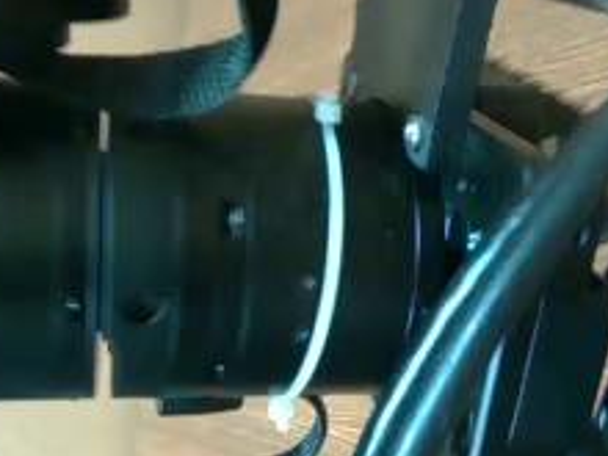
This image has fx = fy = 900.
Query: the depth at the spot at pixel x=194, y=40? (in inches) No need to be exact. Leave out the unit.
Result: 37
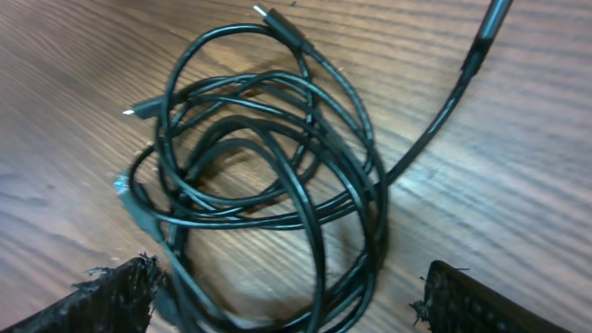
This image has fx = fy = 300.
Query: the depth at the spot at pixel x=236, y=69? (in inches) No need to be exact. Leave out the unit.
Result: 8
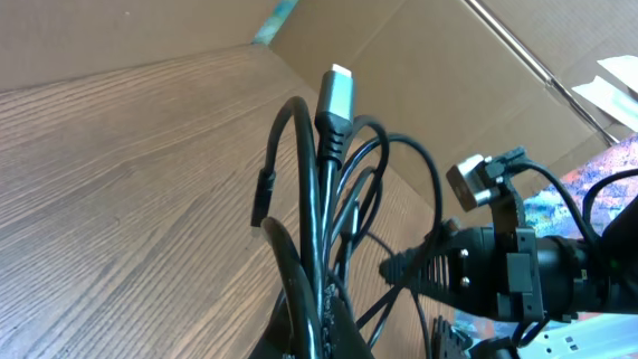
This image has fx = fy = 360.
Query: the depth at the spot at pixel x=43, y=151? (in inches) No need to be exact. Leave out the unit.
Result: 17
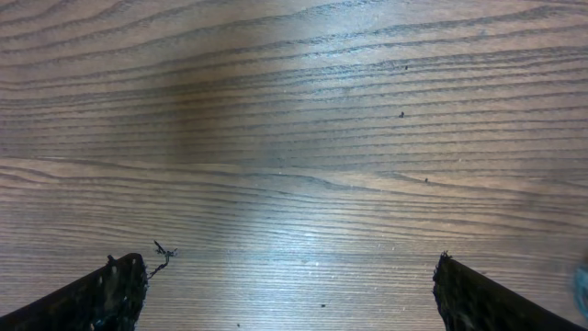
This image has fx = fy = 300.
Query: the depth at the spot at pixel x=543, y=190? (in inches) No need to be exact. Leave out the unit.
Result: 9
